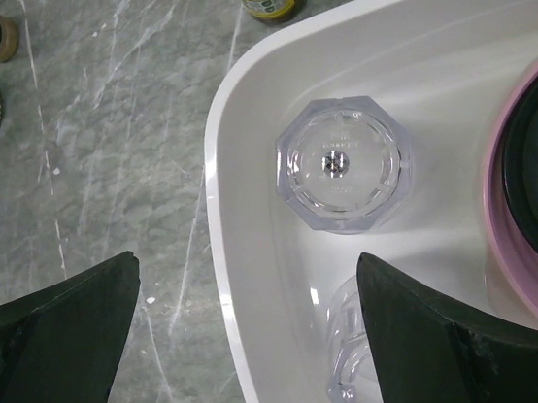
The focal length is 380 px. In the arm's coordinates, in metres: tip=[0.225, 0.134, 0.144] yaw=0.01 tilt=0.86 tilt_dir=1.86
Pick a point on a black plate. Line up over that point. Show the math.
Black plate: at (532, 136)
Going straight down, the gripper lands at: (311, 231)
Offset right in the image ≈ 0.126 m
Offset up in the image ≈ 0.058 m
Image right, in the arm's axes = (cos(yaw), sin(yaw)) = (cos(0.01), sin(0.01)) = (1.000, 0.010)
Image up, in the arm's axes = (-sin(yaw), cos(yaw)) = (-0.010, 1.000)
Move = offset right × image right + offset up × image up = 0.126 × (1.000, 0.010) + 0.058 × (-0.010, 1.000) = (0.125, 0.059) m
Target = tip + move = (0.225, 0.134) + (0.125, 0.059) = (0.350, 0.193) m
Distance to move = √(0.125² + 0.059²) = 0.138 m
Already lined up (within 0.02 m)? 0.138 ≥ 0.02, so no
